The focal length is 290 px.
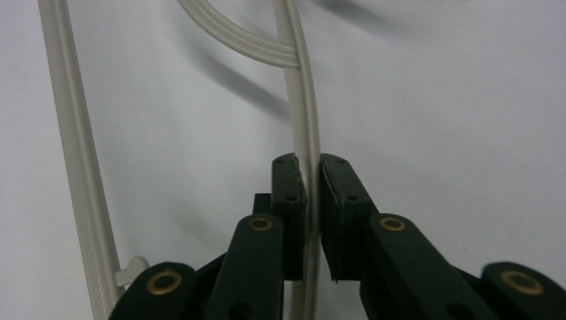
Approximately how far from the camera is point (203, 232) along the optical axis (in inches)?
4.74

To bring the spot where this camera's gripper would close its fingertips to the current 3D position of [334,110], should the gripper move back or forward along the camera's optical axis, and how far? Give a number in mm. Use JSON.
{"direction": "forward", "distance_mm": 21}

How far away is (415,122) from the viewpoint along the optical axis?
0.131m

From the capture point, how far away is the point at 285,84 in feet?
0.448

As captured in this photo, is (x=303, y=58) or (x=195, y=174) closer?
(x=303, y=58)

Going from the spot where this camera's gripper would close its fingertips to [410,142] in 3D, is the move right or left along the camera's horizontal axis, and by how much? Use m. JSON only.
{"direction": "right", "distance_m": 0.048}

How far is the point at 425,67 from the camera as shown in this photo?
0.451 ft

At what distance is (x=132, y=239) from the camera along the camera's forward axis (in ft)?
0.395

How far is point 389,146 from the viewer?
0.420 feet

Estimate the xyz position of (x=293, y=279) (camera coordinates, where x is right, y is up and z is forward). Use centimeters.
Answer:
(0.3, -3.2, 7.8)

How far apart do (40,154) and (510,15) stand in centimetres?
23.4

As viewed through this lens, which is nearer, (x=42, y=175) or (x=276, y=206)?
(x=276, y=206)

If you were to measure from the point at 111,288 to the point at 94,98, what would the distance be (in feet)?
0.309

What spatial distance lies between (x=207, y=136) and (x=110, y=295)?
0.231 feet

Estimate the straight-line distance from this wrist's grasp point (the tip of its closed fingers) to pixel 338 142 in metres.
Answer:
0.027

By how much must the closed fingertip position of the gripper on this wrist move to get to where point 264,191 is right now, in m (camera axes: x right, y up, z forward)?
(-0.016, -0.007, 0.012)

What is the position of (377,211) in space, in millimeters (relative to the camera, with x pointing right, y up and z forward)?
(25, -14, 77)

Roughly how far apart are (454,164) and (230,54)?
0.377 ft

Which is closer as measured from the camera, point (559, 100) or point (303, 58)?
point (303, 58)

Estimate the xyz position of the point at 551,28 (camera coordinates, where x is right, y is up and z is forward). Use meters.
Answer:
(0.131, 0.064, 0.141)

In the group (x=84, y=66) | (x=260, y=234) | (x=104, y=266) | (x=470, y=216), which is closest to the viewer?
(x=260, y=234)

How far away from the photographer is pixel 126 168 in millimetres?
128

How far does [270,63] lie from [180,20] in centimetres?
8.1

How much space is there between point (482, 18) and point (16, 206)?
23.4 cm

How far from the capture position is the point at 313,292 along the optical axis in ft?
0.292

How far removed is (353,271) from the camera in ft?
0.254

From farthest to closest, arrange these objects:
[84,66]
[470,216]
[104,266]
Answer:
[84,66]
[470,216]
[104,266]
